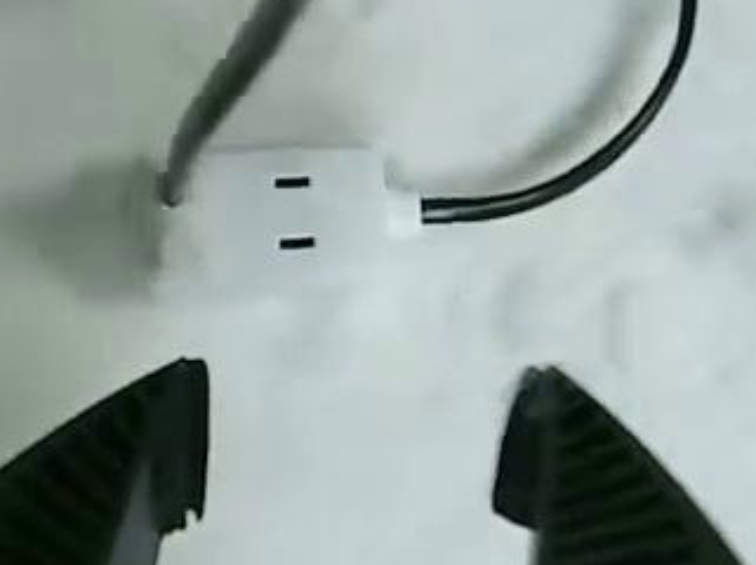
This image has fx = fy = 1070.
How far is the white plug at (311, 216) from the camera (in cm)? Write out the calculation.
True span ≈ 5.3 cm
Endpoints: (160, 225), (416, 211)
Apparent span = sqrt((416 - 160)^2 + (225 - 211)^2) = 256 px
Distance from the camera = focal length * true span / apparent span = 1070 * 5.3 / 256 = 22.2 cm
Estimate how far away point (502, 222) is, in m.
0.223
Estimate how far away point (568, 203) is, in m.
0.224
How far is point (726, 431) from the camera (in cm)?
21.7
